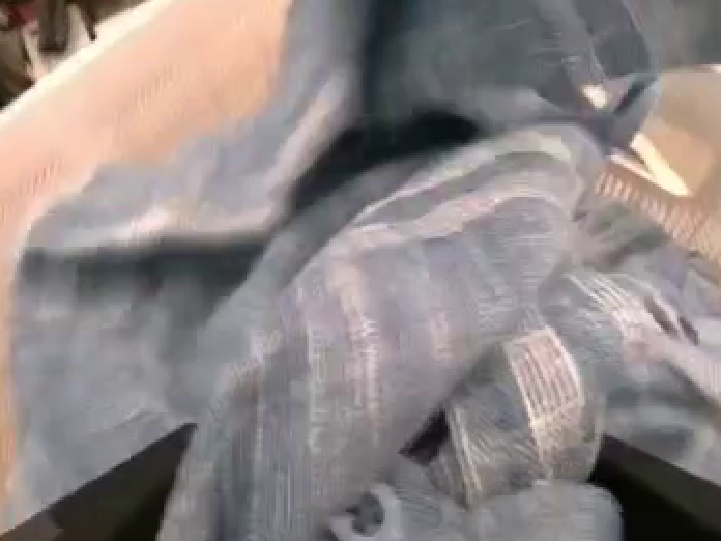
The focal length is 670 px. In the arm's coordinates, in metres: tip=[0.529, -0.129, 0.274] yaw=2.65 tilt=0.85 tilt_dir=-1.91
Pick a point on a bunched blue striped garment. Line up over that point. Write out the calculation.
Bunched blue striped garment: pixel (415, 338)
Going straight down, the gripper lands at: (397, 456)
Gap right in the image ≈ 0.005 m
Gap up in the image ≈ 0.007 m
Image right, in the arm's axes = (cos(yaw), sin(yaw)) = (cos(2.65), sin(2.65)) = (-0.882, 0.472)
Image up, in the arm's axes = (-sin(yaw), cos(yaw)) = (-0.472, -0.882)
Move = gap right × image right + gap up × image up = 0.005 × (-0.882, 0.472) + 0.007 × (-0.472, -0.882) = (-0.008, -0.004) m
Goal = tip + move = (0.529, -0.129) + (-0.008, -0.004) = (0.521, -0.133) m
Distance to move = √((-0.008)² + (-0.004)²) = 0.009 m
Lined up before moving (within 0.02 m)? 0.009 < 0.02, so yes
